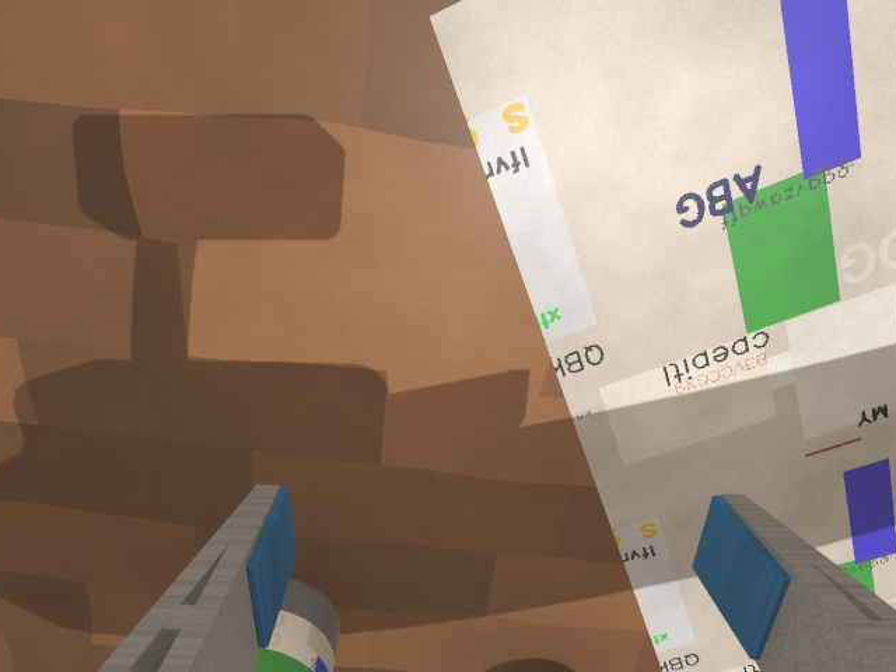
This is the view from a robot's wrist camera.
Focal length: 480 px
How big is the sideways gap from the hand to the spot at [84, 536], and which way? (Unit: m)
To line the gripper up with the spot at [84, 536], it needs to move 0.153 m left.
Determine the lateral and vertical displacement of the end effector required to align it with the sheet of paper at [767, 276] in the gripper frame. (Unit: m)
The end effector points straight at the sheet of paper after shifting 0.096 m right and 0.031 m up.
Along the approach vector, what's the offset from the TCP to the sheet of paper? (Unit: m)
The fingertips would draw even with the sheet of paper after a forward move of 0.079 m.
